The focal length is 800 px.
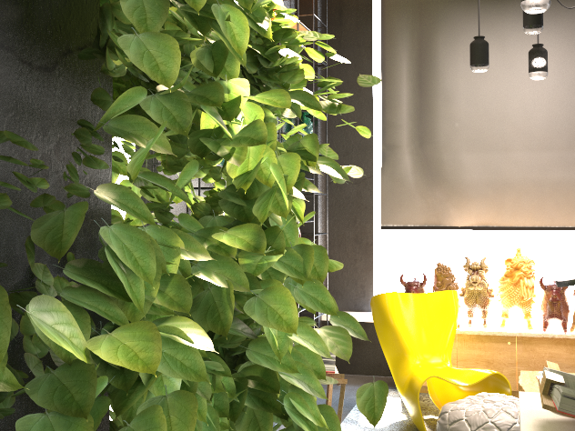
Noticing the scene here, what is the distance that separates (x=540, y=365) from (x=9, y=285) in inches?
225

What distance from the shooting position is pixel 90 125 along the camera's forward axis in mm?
1177

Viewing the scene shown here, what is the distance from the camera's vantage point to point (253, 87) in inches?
60.2

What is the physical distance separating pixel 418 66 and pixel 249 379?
622 cm

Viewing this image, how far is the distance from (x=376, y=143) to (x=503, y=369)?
7.54 feet

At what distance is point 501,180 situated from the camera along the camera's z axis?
6.90 metres

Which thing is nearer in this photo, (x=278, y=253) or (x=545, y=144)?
(x=278, y=253)

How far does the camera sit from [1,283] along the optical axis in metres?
1.16

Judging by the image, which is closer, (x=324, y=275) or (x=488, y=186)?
(x=324, y=275)

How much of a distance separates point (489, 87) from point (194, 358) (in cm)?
648

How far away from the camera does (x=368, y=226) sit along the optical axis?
722cm

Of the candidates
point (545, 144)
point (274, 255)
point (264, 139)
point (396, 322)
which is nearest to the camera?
point (264, 139)

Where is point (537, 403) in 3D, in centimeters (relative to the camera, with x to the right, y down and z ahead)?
(87, 65, 283)

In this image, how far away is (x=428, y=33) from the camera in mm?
7047

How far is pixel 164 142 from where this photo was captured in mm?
890

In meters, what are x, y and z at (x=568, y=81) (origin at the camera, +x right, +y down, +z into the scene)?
(2.38, -1.14, 6.76)

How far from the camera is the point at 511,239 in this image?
7166 millimetres

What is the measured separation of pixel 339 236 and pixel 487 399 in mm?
2776

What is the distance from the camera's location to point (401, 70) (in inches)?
281

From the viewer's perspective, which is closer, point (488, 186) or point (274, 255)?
point (274, 255)

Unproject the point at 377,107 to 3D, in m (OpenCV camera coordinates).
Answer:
(0.83, -1.00, 7.43)

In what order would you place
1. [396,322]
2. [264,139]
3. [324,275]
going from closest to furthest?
[264,139]
[324,275]
[396,322]

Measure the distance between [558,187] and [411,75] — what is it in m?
1.59
